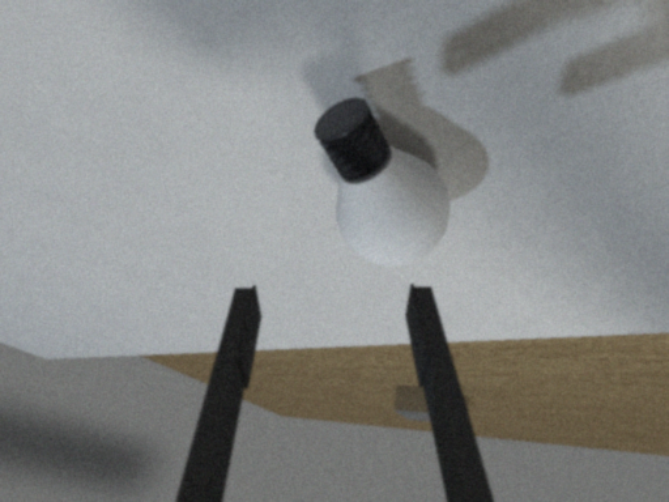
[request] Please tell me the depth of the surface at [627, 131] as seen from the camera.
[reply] Depth: 164 mm.
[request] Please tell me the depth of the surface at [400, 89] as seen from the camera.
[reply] Depth: 170 mm.
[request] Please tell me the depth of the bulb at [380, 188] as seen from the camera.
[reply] Depth: 163 mm.
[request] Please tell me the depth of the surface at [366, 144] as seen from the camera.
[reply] Depth: 154 mm.
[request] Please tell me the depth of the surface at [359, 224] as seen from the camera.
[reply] Depth: 174 mm.
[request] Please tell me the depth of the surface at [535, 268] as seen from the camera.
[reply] Depth: 257 mm.
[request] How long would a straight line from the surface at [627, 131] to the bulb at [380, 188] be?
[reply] Looks like 110 mm.
